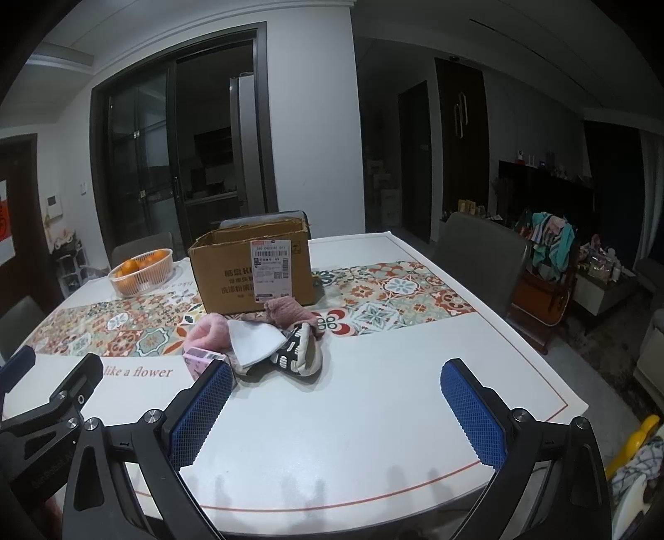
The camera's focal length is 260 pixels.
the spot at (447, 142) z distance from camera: 2.18 metres.
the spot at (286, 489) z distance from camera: 0.19 metres.
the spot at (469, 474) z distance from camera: 0.18 metres.
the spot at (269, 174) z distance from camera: 1.50 metres.
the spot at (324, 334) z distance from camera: 0.42 metres.
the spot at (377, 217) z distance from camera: 3.67 metres.
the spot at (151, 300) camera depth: 0.57 metres.
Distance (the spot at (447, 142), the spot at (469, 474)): 2.82 metres.
